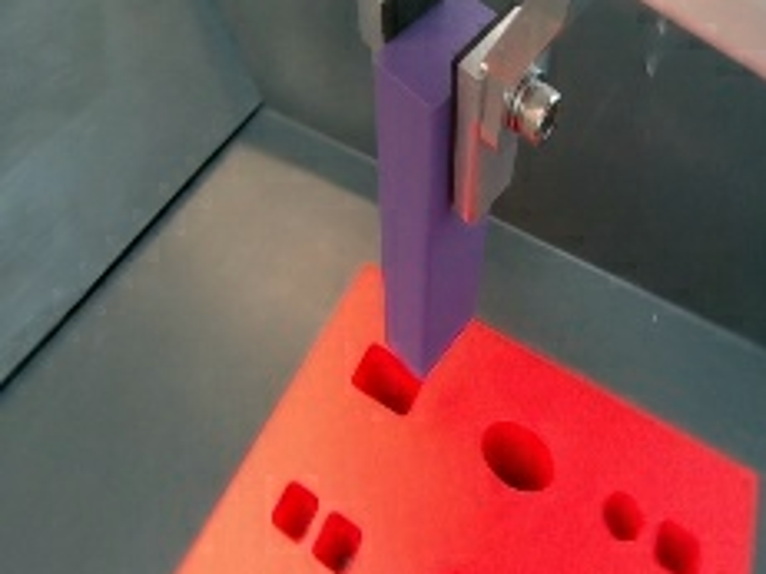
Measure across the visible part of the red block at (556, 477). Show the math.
True span ≈ 25.6 cm
Edges: (237, 477), (754, 477)
Apparent span = 754 - 237 = 517 px
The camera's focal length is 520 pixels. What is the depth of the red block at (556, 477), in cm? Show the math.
Distance from the camera = focal length * true span / apparent span = 520 * 25.6 / 517 = 25.7 cm
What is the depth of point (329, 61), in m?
0.431
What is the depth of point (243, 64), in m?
0.477
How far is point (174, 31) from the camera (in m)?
0.441
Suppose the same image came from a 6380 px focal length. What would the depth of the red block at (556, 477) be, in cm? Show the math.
Distance from the camera = focal length * true span / apparent span = 6380 * 25.6 / 517 = 315.9 cm
